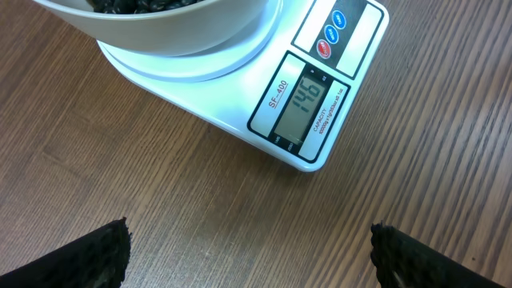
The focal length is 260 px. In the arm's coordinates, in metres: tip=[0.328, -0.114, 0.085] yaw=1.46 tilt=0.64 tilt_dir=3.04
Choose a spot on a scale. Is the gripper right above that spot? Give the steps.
Scale: pixel (232, 104)
Spot straight below the gripper: (255, 214)
Gap right in the picture ≈ -0.017 m
Gap up in the picture ≈ 0.078 m
Picture right, in the arm's axes = (cos(yaw), sin(yaw)) = (cos(1.46), sin(1.46)) = (0.111, 0.994)
Picture up, in the arm's axes = (-sin(yaw), cos(yaw)) = (-0.994, 0.111)
Move = gap right × picture right + gap up × picture up = -0.017 × (0.111, 0.994) + 0.078 × (-0.994, 0.111) = (-0.079, -0.008) m
Goal = tip + move = (0.328, -0.114) + (-0.079, -0.008) = (0.249, -0.122) m
Distance to move = √((-0.079)² + (-0.008)²) = 0.079 m
Lined up (within 0.02 m)? 0.079 ≥ 0.02, so no
